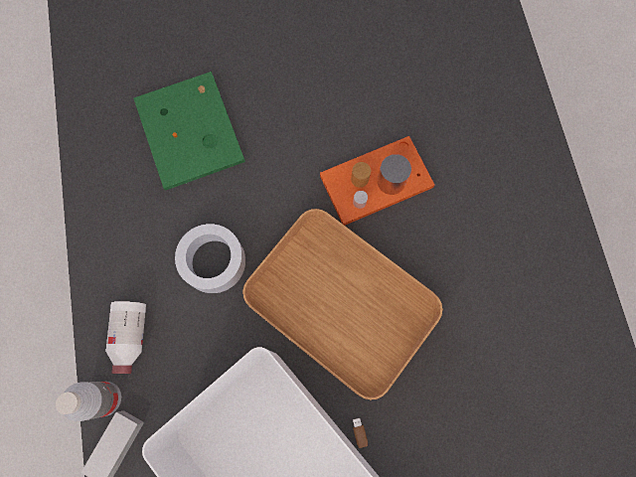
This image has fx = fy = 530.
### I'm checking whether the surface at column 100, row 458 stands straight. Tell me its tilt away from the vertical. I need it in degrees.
90°

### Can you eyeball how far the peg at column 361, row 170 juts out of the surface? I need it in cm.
4.1 centimeters

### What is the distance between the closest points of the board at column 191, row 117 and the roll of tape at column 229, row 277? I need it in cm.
10.2 centimeters

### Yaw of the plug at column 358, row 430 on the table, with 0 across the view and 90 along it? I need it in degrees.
76°

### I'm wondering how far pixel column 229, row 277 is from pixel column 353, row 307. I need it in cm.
21.7 centimeters

